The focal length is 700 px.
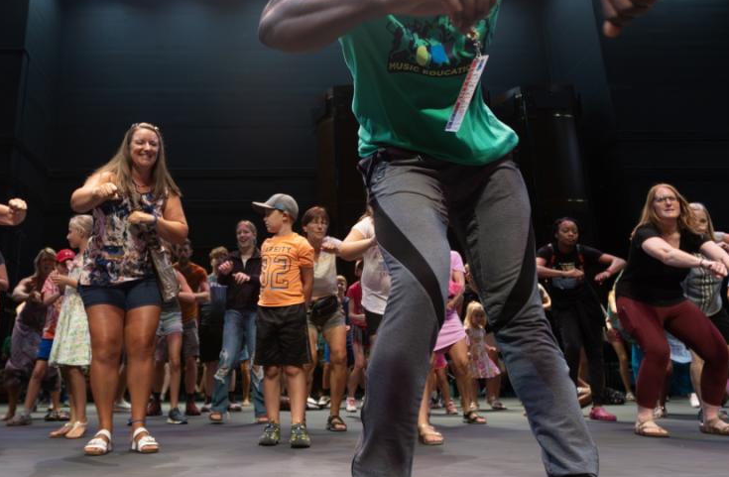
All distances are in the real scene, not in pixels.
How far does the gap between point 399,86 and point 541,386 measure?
791 mm

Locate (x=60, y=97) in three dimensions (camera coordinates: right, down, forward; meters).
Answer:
(-6.51, -2.98, 13.85)

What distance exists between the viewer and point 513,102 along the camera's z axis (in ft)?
43.8

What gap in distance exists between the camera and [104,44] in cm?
1426

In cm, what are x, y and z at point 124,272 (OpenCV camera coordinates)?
(-137, 19, 387)

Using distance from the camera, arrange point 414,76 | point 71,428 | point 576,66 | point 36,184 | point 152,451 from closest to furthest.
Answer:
point 414,76
point 152,451
point 71,428
point 36,184
point 576,66

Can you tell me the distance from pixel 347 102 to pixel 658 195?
8.00m

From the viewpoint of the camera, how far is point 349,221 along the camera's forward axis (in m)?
12.5

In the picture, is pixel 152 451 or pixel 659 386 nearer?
pixel 152 451

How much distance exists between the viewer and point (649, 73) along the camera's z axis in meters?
14.4

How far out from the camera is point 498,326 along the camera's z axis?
71.3 inches

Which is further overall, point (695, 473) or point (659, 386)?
point (659, 386)

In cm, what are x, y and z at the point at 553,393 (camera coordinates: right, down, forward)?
(43, 35, 180)

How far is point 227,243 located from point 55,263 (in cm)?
668

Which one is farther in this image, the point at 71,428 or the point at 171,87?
the point at 171,87

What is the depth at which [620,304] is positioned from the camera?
17.1ft

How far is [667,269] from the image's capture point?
5061 mm

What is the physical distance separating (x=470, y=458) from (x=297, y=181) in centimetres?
1068

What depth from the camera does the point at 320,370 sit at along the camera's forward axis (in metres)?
11.5

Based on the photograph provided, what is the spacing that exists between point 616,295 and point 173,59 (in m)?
11.7

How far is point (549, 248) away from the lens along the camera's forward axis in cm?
776

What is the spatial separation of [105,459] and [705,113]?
13854 mm

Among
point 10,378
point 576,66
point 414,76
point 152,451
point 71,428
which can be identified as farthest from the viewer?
point 576,66
